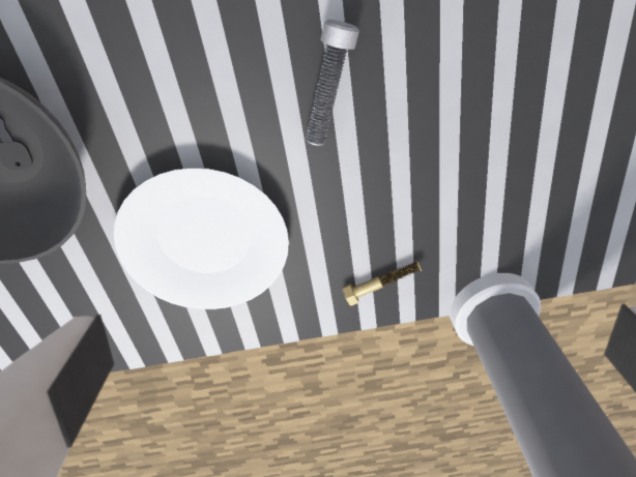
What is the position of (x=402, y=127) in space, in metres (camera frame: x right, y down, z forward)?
(0.069, -0.090, 0.388)

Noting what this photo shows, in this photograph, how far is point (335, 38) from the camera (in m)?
0.322

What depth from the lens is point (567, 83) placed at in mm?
379

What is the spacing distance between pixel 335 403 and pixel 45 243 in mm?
1800

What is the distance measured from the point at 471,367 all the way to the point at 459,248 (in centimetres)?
165.7

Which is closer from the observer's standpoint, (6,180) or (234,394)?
(6,180)

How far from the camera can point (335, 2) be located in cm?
33.1

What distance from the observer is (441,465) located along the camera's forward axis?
7.732 feet

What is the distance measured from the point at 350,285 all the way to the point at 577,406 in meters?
0.213

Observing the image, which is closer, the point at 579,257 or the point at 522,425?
the point at 522,425

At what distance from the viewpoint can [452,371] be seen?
195.9 cm

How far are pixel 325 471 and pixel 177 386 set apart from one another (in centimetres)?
91.5

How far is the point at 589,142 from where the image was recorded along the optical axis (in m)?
0.411

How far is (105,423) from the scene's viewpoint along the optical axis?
194.8 cm

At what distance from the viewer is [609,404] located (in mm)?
2188

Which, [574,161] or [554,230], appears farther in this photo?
[554,230]

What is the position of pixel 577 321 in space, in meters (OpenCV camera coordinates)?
(1.009, 0.323, 1.854)
